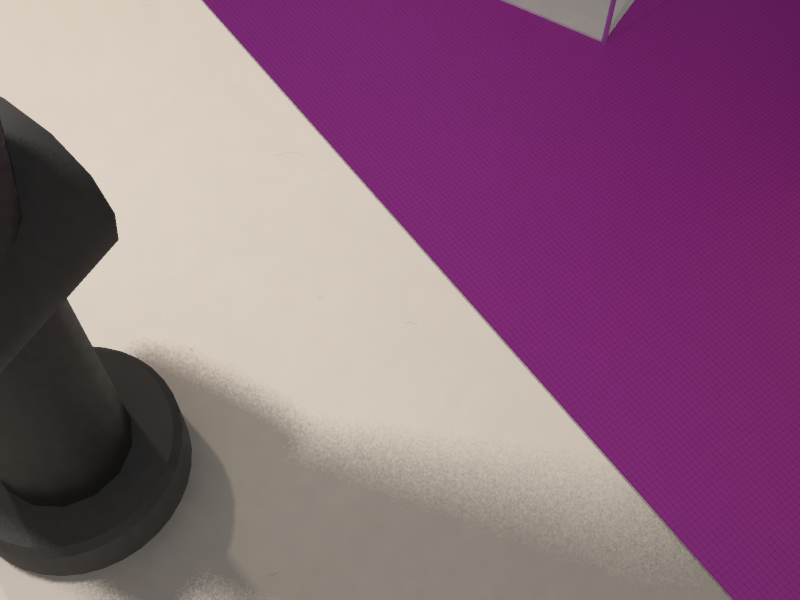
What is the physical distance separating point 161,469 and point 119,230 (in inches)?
7.42

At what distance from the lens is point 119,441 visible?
18.96 inches

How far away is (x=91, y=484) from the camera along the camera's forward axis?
47.6 cm

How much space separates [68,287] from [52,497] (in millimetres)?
148

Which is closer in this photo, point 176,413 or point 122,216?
point 176,413

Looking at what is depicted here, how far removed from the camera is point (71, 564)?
48.1 cm

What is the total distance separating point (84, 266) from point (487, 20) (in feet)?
6.068

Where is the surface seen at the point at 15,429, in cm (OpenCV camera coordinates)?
(-16.2, 5.4, 41.0)

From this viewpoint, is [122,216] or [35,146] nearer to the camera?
[35,146]

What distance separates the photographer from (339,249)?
0.608m

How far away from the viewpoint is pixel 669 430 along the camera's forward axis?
5.177ft

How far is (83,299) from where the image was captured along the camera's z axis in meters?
0.588

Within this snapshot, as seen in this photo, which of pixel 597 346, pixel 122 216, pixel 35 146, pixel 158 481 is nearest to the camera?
pixel 35 146

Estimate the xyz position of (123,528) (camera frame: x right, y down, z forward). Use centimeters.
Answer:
(-13.6, 11.2, 47.8)

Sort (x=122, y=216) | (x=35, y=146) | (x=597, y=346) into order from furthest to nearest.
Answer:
1. (x=597, y=346)
2. (x=122, y=216)
3. (x=35, y=146)

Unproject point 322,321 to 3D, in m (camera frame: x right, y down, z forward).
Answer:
(-0.046, 0.013, 0.580)

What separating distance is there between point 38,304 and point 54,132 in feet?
1.127

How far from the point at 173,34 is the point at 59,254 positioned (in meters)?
0.402

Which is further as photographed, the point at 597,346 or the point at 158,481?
the point at 597,346

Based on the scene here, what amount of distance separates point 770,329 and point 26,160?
154.8cm

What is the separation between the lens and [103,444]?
0.464 metres

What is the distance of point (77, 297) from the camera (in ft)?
1.933

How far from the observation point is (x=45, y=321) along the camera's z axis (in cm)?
36.8
